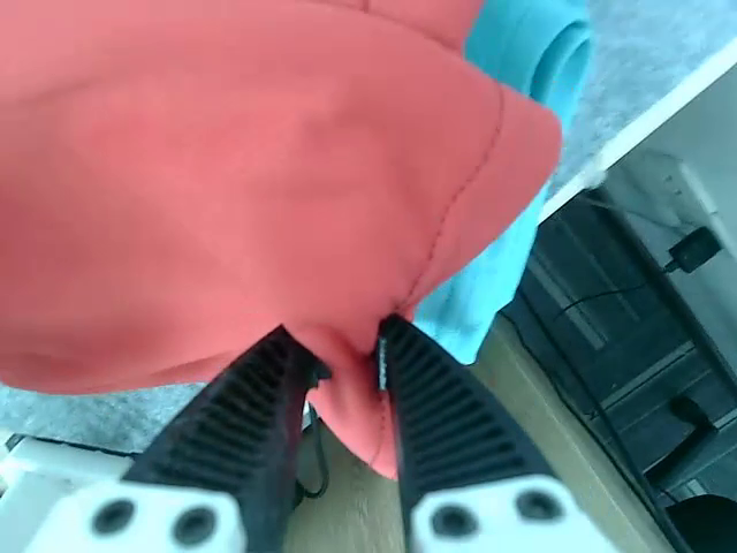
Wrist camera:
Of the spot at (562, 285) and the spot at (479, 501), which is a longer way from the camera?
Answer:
spot at (562, 285)
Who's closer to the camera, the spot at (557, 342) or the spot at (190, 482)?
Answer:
spot at (190, 482)
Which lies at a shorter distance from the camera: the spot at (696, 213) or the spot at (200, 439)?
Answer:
spot at (200, 439)
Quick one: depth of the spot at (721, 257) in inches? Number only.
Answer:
29.8
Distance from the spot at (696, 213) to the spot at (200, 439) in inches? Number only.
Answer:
32.0
